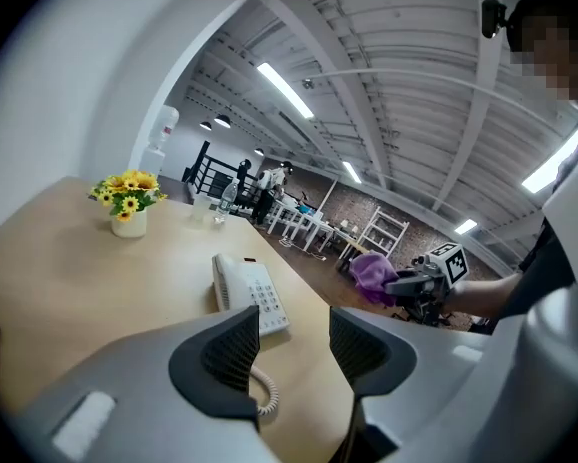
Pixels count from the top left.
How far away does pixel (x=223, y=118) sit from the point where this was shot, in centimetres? 358 centimetres
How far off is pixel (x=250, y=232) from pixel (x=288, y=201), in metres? 2.74 metres
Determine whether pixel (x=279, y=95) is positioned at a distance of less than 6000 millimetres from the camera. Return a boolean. True
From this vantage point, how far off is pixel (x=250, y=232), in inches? 32 inches
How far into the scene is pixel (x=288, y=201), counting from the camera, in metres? 3.46 metres
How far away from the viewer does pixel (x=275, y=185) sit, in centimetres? 302 centimetres
